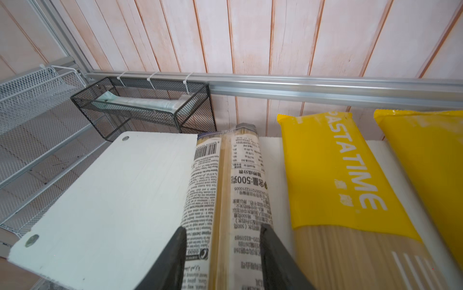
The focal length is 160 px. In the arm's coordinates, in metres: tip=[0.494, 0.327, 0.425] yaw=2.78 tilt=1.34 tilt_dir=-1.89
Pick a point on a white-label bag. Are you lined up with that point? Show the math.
White-label bag: pixel (225, 175)
Spot straight below the gripper: (226, 254)
Offset right in the image ≈ 0.002 m
Offset up in the image ≈ 0.066 m
Image right, in the arm's axes = (cos(yaw), sin(yaw)) = (cos(2.78), sin(2.78)) = (-0.935, 0.354)
Image up, in the arm's axes = (-sin(yaw), cos(yaw)) = (-0.354, -0.935)
Move = offset right · image right + offset up · image up = 0.002 · (-0.935, 0.354) + 0.066 · (-0.354, -0.935) = (-0.025, -0.061) m
Target = tip + move = (0.494, 0.327) + (-0.025, -0.061) = (0.469, 0.266) m
Length of the move = √((-0.025)² + (-0.061)²) = 0.066 m
Lined up (within 0.02 m)? 0.066 ≥ 0.02, so no
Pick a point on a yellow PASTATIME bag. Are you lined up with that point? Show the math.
Yellow PASTATIME bag: pixel (338, 175)
Spot straight below the gripper: (226, 254)
Offset right in the image ≈ 0.103 m
Offset up in the image ≈ 0.052 m
Image right, in the arm's axes = (cos(yaw), sin(yaw)) = (cos(2.78), sin(2.78)) = (-0.935, 0.354)
Image up, in the arm's axes = (-sin(yaw), cos(yaw)) = (-0.354, -0.935)
Move = offset right · image right + offset up · image up = 0.103 · (-0.935, 0.354) + 0.052 · (-0.354, -0.935) = (-0.115, -0.012) m
Target = tip + move = (0.494, 0.327) + (-0.115, -0.012) = (0.379, 0.315) m
Length of the move = √((-0.115)² + (-0.012)²) = 0.116 m
Lined up (within 0.02 m)? 0.116 ≥ 0.02, so no
